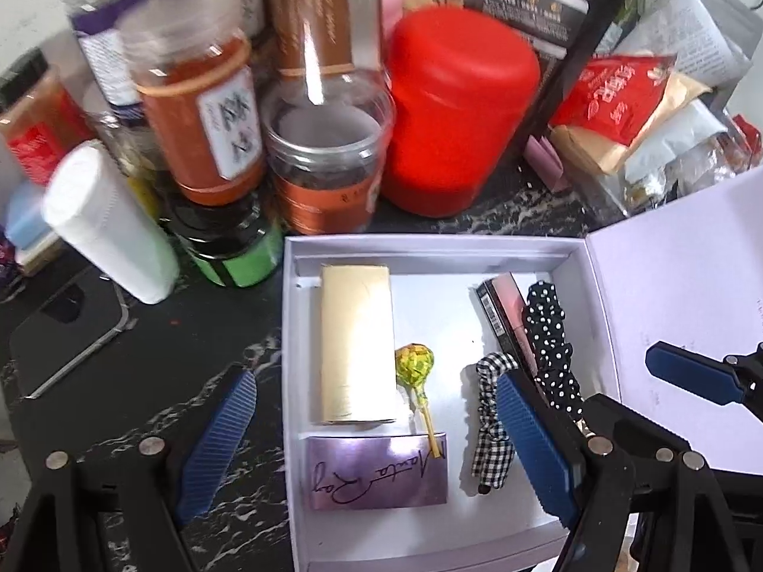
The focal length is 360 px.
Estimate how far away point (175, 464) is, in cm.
6.6
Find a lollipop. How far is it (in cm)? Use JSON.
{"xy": [416, 375], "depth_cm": 22.6}
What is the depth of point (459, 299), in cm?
27.2
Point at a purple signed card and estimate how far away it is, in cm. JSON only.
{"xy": [377, 473], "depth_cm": 20.2}
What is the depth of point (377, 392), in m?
0.204
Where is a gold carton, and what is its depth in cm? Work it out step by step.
Pixel: (358, 344)
Edge pixels: (361, 265), (361, 422)
Size in the image = 422 - 265 = 157 px
Physical size ~ 9.7 cm
Depth = focal length * physical size / size in the image = 360 * 9.7 / 157 = 22.2 cm
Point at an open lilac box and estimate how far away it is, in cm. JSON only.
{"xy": [435, 246], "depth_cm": 23.9}
